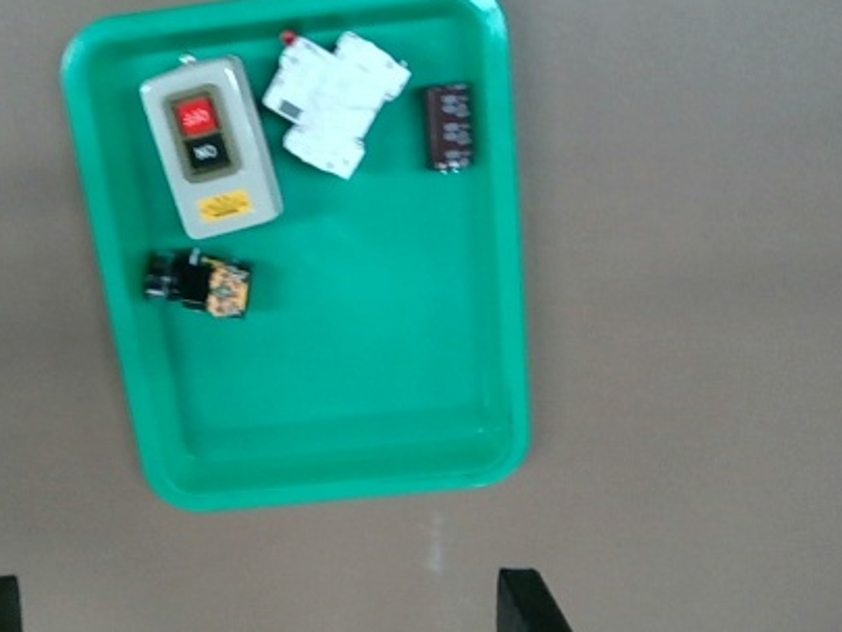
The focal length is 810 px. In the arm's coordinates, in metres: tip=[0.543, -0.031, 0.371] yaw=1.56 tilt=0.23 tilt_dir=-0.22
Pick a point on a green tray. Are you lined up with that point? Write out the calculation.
Green tray: pixel (350, 379)
Spot straight below the gripper: (325, 197)
Error right in the image ≈ 0.014 m
Error up in the image ≈ -0.128 m
Image right, in the arm's axes = (cos(yaw), sin(yaw)) = (cos(1.56), sin(1.56)) = (0.011, 1.000)
Image up, in the arm's axes = (-sin(yaw), cos(yaw)) = (-1.000, 0.011)
Move = error right × image right + error up × image up = 0.014 × (0.011, 1.000) + (-0.128) × (-1.000, 0.011) = (0.128, 0.013) m
Target = tip + move = (0.543, -0.031) + (0.128, 0.013) = (0.671, -0.018) m
Distance to move = √(0.128² + 0.013²) = 0.129 m
Lined up (within 0.02 m)? 0.129 ≥ 0.02, so no
